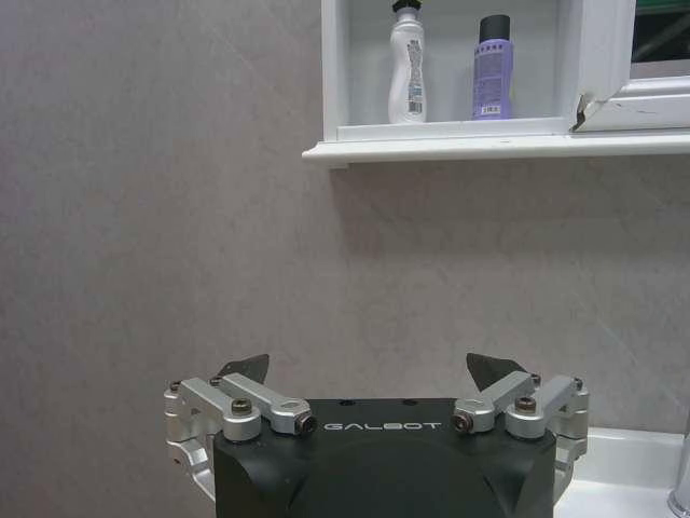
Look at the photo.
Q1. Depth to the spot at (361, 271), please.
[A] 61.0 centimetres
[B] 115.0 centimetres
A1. A

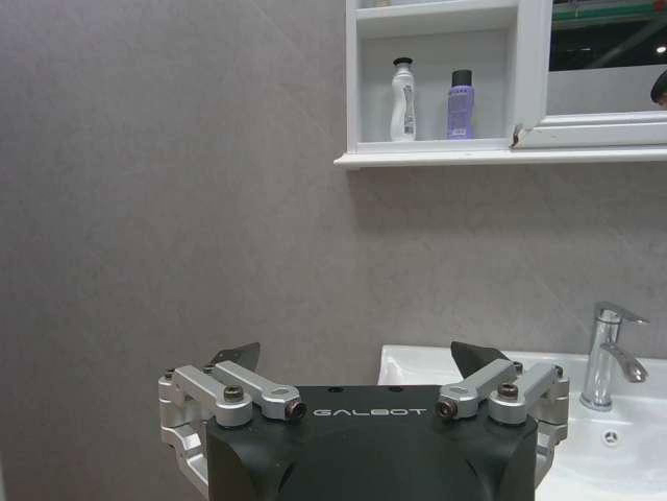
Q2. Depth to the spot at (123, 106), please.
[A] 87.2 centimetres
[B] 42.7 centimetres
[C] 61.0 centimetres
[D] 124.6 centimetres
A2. A

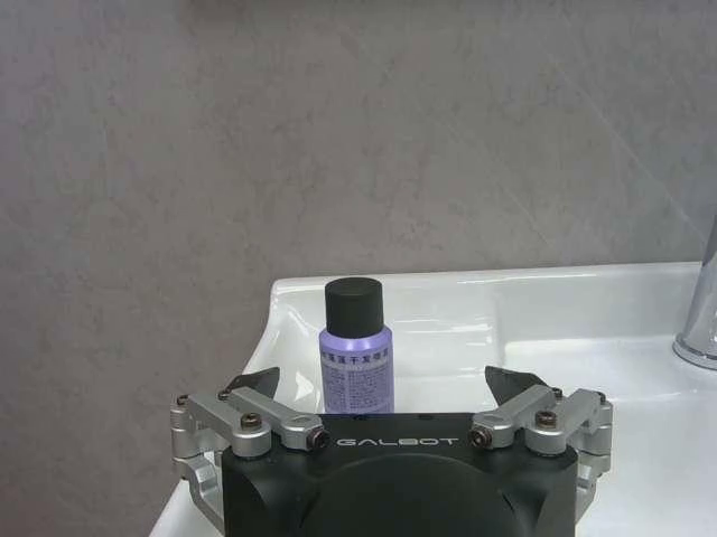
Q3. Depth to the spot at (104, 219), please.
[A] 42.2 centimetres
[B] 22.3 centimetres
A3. A

